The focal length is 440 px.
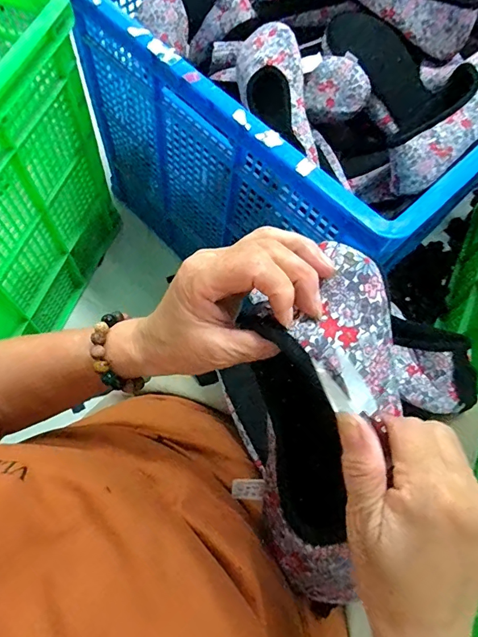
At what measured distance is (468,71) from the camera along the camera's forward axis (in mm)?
648

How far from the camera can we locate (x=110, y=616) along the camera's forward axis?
0.694 feet

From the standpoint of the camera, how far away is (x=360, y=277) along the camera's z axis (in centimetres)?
25.6

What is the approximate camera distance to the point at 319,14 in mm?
755

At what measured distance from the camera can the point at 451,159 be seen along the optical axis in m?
0.619

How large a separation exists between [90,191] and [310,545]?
810mm

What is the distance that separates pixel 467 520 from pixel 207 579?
5.58 inches

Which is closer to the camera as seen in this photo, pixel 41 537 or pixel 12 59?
pixel 41 537

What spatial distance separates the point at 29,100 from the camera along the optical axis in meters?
0.599

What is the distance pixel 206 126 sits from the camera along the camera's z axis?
2.111ft

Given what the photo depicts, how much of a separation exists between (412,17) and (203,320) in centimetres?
69.3

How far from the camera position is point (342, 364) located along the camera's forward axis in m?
0.248

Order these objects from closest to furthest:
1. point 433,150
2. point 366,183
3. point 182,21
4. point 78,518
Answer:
point 78,518
point 433,150
point 366,183
point 182,21

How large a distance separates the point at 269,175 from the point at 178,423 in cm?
36.7

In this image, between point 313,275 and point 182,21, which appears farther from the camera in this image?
point 182,21

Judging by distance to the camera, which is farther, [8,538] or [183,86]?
[183,86]

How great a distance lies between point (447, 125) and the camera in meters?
0.614

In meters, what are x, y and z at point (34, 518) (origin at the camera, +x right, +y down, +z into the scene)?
(-0.102, 0.099, 0.209)

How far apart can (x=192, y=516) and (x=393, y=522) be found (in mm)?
136

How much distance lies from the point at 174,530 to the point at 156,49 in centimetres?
58.4

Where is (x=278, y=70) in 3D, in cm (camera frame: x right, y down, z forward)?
(5.3, -34.8, 61.9)

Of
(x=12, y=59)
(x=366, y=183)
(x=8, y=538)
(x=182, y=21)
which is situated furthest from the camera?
(x=182, y=21)

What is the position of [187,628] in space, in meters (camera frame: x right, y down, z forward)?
(-0.028, 0.161, 0.224)
